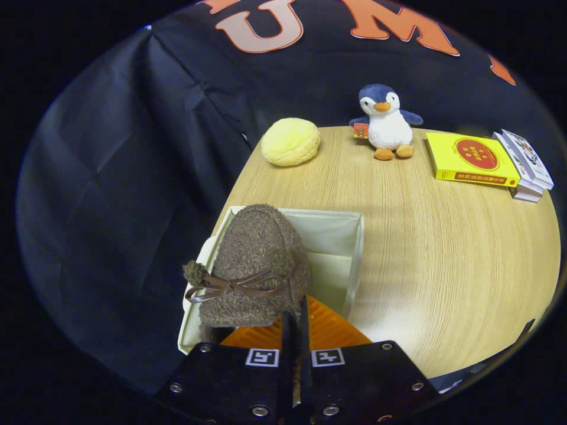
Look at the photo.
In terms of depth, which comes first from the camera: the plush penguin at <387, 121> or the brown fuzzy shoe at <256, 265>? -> the brown fuzzy shoe
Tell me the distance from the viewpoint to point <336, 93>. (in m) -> 0.550 m
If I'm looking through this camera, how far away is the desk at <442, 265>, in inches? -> 10.2 in
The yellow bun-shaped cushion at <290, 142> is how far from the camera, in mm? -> 460 mm
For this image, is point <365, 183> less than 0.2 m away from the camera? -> nope
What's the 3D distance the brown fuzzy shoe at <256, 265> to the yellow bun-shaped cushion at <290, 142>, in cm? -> 40.4 cm
